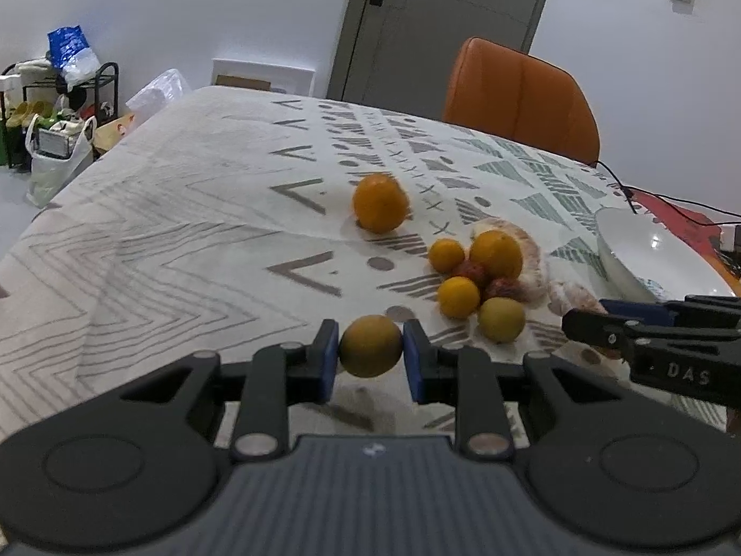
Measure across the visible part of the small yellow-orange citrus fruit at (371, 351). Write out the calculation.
True size ≈ 2.2 cm
Edge pixels: (371, 315), (371, 377)
Size in pixels = 377 - 315 = 62 px
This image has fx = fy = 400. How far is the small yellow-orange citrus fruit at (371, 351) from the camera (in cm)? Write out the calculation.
Depth = focal length · true size / size in pixels = 400 · 2.2 / 62 = 14.2 cm
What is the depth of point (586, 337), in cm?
18.8
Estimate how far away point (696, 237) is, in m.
0.555
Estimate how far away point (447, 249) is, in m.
0.258
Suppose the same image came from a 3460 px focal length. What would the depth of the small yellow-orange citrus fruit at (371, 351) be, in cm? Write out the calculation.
Depth = focal length · true size / size in pixels = 3460 · 2.2 / 62 = 122.8 cm
